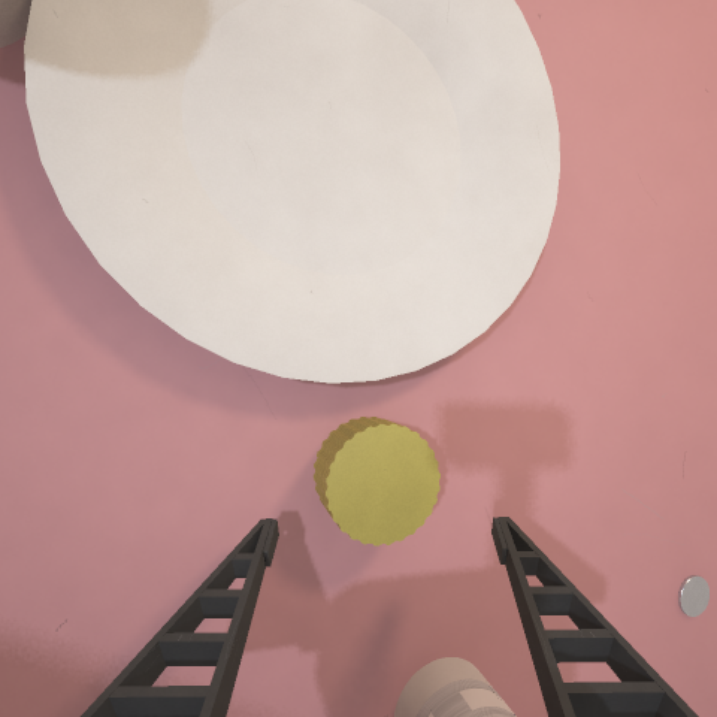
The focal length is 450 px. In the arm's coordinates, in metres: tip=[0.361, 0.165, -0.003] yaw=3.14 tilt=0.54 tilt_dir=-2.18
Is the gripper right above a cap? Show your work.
Cap: pixel (377, 480)
Where the gripper would land: (382, 522)
Offset right in the picture ≈ -0.002 m
Offset up in the picture ≈ 0.015 m
Picture right, in the arm's axes = (cos(yaw), sin(yaw)) = (cos(3.14), sin(3.14)) = (-1.000, 0.002)
Picture up, in the arm's axes = (-sin(yaw), cos(yaw)) = (-0.002, -1.000)
Move = offset right × picture right + offset up × picture up = -0.002 × (-1.000, 0.002) + 0.015 × (-0.002, -1.000) = (0.002, -0.015) m
Goal = tip + move = (0.361, 0.165) + (0.002, -0.015) = (0.363, 0.150) m
Length of the move = √(0.002² + (-0.015)²) = 0.015 m
Lined up (within 0.02 m)? 0.015 < 0.02, so yes
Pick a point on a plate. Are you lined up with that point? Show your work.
Plate: pixel (302, 169)
Where the gripper would land: (382, 522)
Offset right in the picture ≈ -0.025 m
Offset up in the picture ≈ 0.134 m
Picture right, in the arm's axes = (cos(yaw), sin(yaw)) = (cos(3.14), sin(3.14)) = (-1.000, 0.002)
Picture up, in the arm's axes = (-sin(yaw), cos(yaw)) = (-0.002, -1.000)
Move = offset right × picture right + offset up × picture up = -0.025 × (-1.000, 0.002) + 0.134 × (-0.002, -1.000) = (0.025, -0.134) m
Goal = tip + move = (0.361, 0.165) + (0.025, -0.134) = (0.386, 0.031) m
Length of the move = √(0.025² + (-0.134)²) = 0.136 m
Lined up (within 0.02 m)? 0.136 ≥ 0.02, so no
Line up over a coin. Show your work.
Coin: pixel (693, 595)
Where the gripper would land: (382, 522)
Offset right in the picture ≈ 0.185 m
Offset up in the picture ≈ -0.070 m
Picture right, in the arm's axes = (cos(yaw), sin(yaw)) = (cos(3.14), sin(3.14)) = (-1.000, 0.002)
Picture up, in the arm's axes = (-sin(yaw), cos(yaw)) = (-0.002, -1.000)
Move = offset right × picture right + offset up × picture up = 0.185 × (-1.000, 0.002) + (-0.070) × (-0.002, -1.000) = (-0.185, 0.070) m
Goal = tip + move = (0.361, 0.165) + (-0.185, 0.070) = (0.176, 0.235) m
Length of the move = √((-0.185)² + 0.070²) = 0.198 m
Lined up to begin with (within 0.02 m)? 0.198 ≥ 0.02, so no
